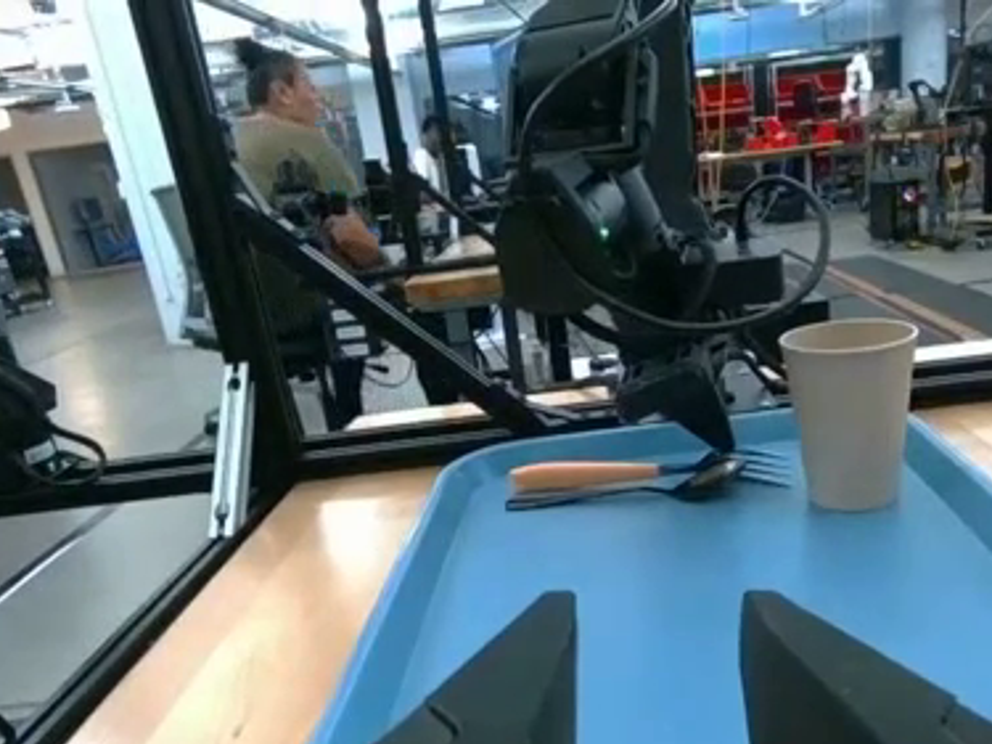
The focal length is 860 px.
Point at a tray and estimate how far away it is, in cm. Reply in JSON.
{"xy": [940, 578], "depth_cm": 43.8}
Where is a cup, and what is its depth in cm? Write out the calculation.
Location: (845, 356)
Endpoints: (849, 321), (849, 509)
Apparent span = 509 − 321 = 188 px
Physical span ≈ 11.6 cm
Distance = focal length × physical span ÷ apparent span = 860 × 11.6 ÷ 188 = 53.1 cm
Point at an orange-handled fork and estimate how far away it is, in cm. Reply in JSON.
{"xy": [575, 475], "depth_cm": 60.7}
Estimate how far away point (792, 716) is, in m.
0.085
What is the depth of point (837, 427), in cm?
50.2
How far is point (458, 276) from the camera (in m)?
1.811
